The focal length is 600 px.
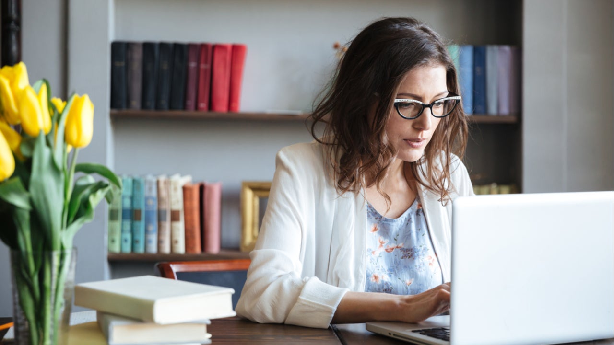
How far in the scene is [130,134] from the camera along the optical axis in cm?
281

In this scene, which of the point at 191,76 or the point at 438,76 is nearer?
the point at 438,76

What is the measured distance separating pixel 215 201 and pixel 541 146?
148 centimetres

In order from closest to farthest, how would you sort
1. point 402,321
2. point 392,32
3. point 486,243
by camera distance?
point 486,243
point 402,321
point 392,32

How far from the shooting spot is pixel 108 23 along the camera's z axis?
2600mm

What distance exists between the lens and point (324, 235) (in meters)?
1.52

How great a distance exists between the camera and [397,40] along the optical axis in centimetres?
147

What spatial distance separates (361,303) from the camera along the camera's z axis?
117 centimetres

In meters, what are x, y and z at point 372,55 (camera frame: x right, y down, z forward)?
(0.16, -0.29, 1.49)

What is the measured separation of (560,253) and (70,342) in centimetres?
74

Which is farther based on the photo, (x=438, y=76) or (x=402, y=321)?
(x=438, y=76)

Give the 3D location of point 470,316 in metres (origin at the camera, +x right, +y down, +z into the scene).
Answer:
(0.24, 0.21, 0.88)

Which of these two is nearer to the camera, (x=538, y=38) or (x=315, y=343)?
(x=315, y=343)

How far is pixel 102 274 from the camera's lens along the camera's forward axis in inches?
103

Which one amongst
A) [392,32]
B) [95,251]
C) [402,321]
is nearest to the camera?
[402,321]

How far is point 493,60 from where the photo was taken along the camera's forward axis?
267 centimetres

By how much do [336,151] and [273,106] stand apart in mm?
1316

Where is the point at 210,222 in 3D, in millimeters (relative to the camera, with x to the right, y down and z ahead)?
(-422, 218, 2631)

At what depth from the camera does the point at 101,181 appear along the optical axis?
85cm

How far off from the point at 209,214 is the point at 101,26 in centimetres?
94

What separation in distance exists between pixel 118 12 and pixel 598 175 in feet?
7.67

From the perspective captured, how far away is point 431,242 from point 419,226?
0.17 ft

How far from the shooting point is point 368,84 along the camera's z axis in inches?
58.4
